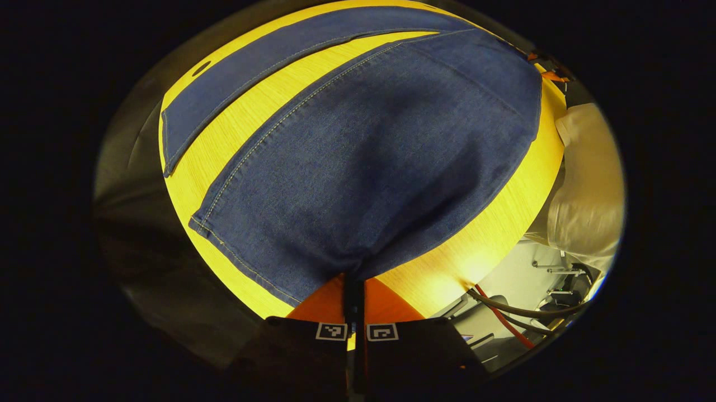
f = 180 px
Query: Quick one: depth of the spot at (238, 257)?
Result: About 5.3 in.
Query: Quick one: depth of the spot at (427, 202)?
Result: About 5.2 in.
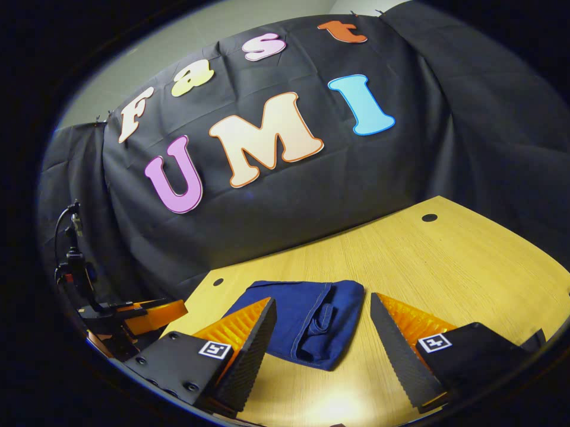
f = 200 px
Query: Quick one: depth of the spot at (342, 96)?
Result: About 22.5 in.
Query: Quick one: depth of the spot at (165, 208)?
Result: About 31.7 in.
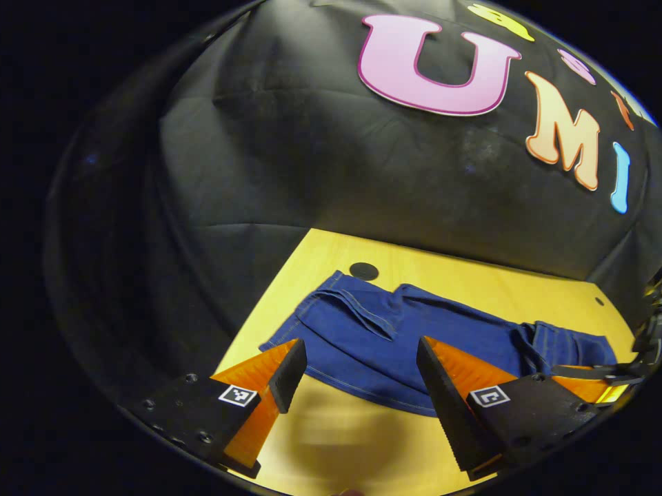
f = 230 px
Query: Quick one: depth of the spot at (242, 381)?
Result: About 3.4 in.
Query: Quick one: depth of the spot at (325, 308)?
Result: About 11.2 in.
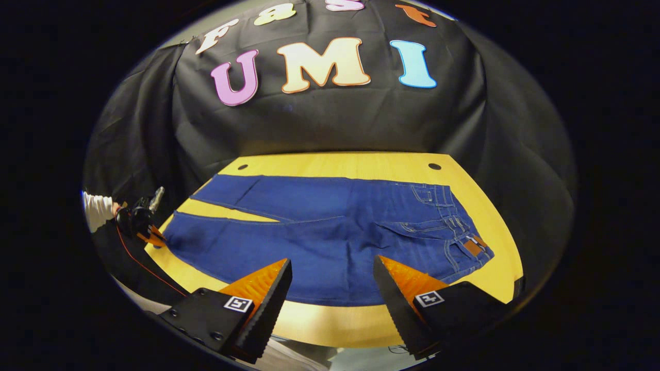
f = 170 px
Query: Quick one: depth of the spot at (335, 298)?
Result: About 9.0 in.
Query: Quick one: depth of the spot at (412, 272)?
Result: About 4.0 in.
